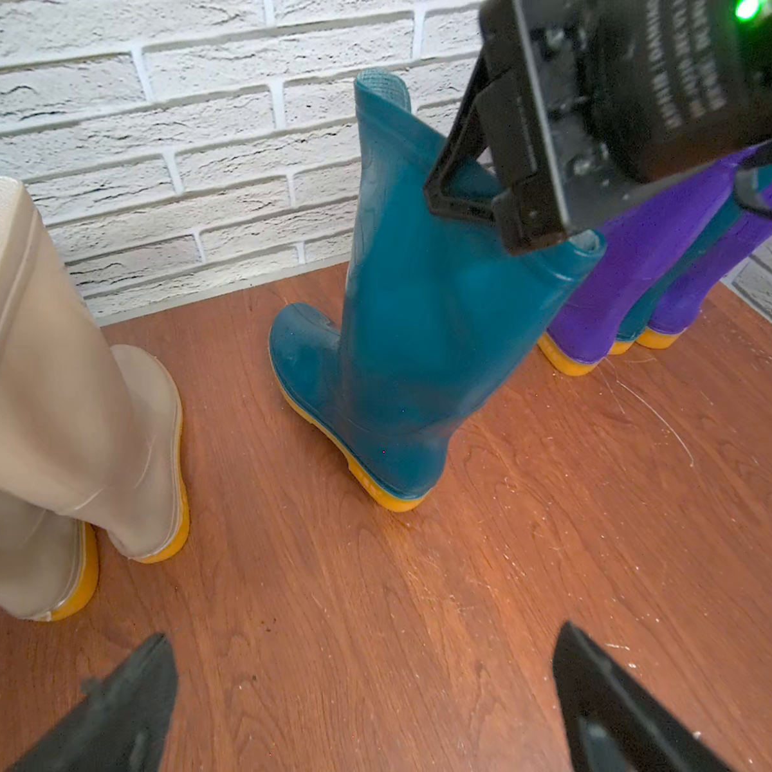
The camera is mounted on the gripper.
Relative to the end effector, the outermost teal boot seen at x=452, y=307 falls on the right.
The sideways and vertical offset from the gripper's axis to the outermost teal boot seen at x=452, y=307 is 0.047 meters to the right and 0.022 meters up.
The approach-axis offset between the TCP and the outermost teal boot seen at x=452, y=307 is 0.172 meters.
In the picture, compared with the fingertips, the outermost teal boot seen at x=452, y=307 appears higher.
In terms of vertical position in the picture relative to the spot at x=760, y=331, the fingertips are further down.
